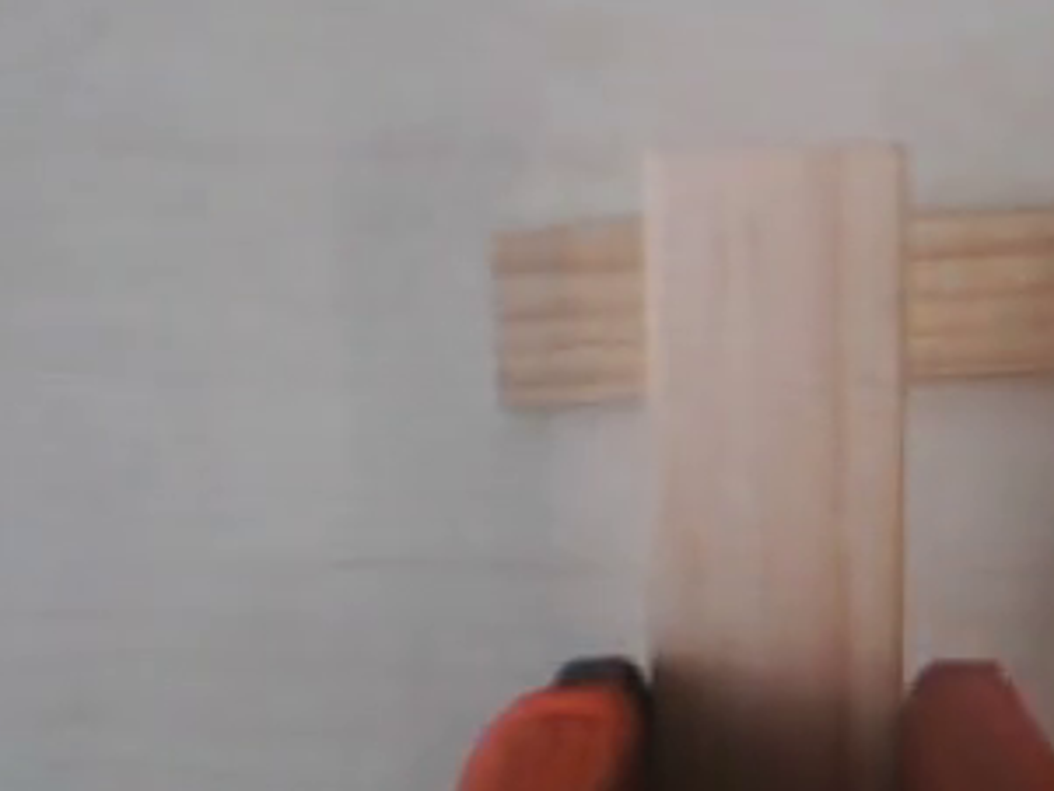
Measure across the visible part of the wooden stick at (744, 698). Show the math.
Real size ≈ 1.5 cm
Edge pixels: (656, 698), (898, 698)
Apparent size = 898 - 656 = 242 px
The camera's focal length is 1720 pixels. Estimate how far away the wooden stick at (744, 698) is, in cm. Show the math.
Depth = focal length * real size / apparent size = 1720 * 1.5 / 242 = 10.7 cm
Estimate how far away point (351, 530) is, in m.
0.166
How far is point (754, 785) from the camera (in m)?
0.097
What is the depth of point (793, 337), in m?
0.108
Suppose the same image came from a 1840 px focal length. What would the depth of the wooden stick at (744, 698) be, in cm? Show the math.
Depth = focal length * real size / apparent size = 1840 * 1.5 / 242 = 11.4 cm
